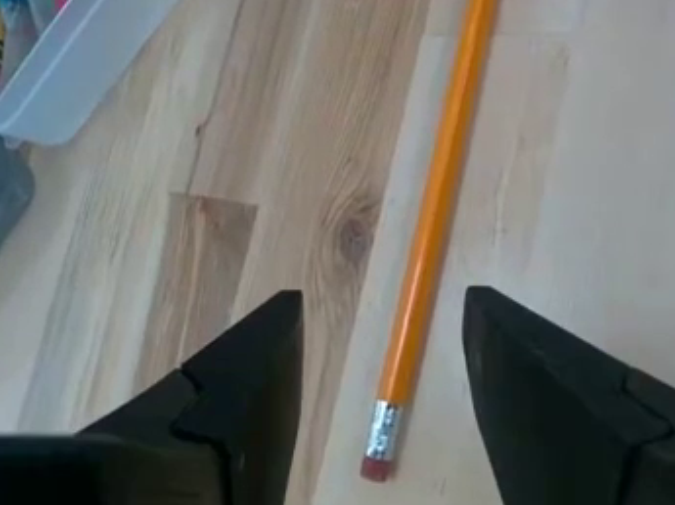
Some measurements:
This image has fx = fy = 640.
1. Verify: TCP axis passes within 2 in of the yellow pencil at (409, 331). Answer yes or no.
Yes
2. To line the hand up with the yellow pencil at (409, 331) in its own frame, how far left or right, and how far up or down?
0.4 in to the right, 1.3 in down
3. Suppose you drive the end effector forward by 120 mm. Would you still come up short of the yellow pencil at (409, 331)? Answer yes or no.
No
